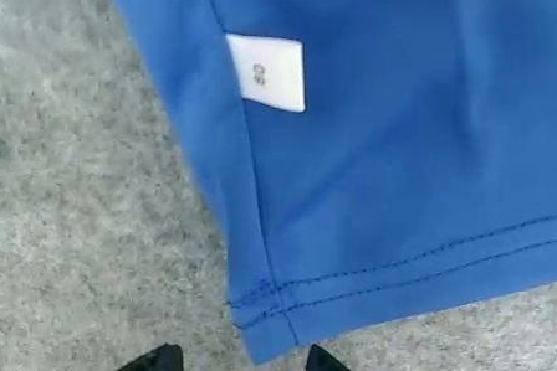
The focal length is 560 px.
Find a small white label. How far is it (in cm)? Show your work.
Pixel: (269, 63)
Opposite edges: (265, 37), (265, 103)
Apparent span = 103 - 37 = 66 px
True span ~ 1.3 cm
Depth = focal length * true span / apparent span = 560 * 1.3 / 66 = 11.0 cm
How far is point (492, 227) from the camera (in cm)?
13.8
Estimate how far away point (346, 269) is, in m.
0.143
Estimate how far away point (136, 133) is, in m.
0.155
